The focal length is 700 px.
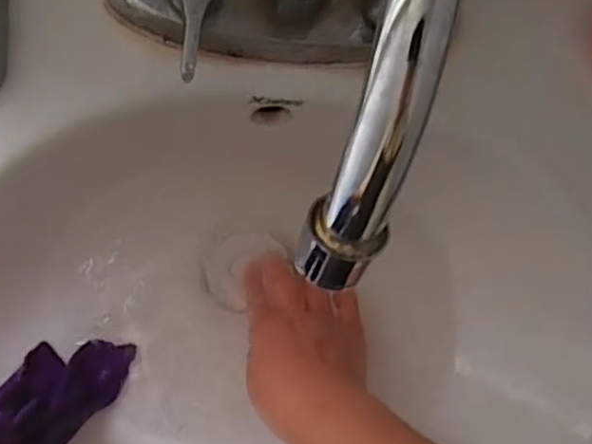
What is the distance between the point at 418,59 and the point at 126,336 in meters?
0.332

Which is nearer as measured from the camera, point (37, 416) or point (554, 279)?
point (37, 416)

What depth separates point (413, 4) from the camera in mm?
169

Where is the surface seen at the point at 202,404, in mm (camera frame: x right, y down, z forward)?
(-63, 123, 455)

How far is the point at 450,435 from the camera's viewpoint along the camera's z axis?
0.463 metres

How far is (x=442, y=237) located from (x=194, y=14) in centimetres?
22.7

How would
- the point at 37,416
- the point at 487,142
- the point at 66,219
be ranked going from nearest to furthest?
the point at 37,416 → the point at 66,219 → the point at 487,142

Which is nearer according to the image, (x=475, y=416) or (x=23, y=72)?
(x=23, y=72)

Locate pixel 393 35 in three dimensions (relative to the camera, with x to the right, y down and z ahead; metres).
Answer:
(0.021, -0.041, 0.170)

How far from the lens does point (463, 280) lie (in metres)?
0.472

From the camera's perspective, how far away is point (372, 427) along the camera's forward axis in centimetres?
35.4

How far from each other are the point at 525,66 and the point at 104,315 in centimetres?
29.4

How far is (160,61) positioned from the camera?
1.259ft

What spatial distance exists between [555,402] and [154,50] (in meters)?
0.311

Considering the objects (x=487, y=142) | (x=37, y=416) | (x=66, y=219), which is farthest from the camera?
(x=487, y=142)

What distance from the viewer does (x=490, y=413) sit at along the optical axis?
1.489 ft

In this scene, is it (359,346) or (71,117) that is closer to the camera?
(71,117)

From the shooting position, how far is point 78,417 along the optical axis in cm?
39.5

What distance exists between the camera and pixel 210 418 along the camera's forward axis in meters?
0.453

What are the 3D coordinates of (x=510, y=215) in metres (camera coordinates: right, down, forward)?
(0.130, -0.001, 0.455)

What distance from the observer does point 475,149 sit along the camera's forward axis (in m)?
0.460

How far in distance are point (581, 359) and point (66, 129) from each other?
326mm

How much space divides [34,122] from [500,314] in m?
0.304
